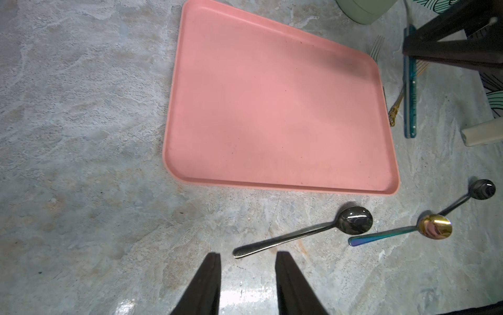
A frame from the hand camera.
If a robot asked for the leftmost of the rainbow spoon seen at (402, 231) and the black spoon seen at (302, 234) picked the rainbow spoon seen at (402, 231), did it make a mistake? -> Yes
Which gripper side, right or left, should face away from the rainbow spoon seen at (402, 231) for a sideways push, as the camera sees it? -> Left
